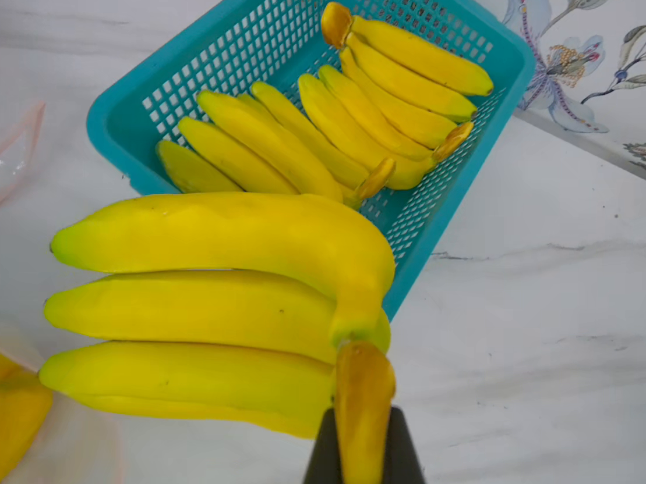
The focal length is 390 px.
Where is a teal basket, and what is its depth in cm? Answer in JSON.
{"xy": [254, 39], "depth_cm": 37.6}
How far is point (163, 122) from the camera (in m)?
0.331
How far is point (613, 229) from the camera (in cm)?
49.3
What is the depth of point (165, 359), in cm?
16.4
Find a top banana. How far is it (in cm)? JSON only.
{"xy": [417, 54], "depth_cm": 42.4}
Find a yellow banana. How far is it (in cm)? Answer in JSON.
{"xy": [239, 163], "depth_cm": 33.4}
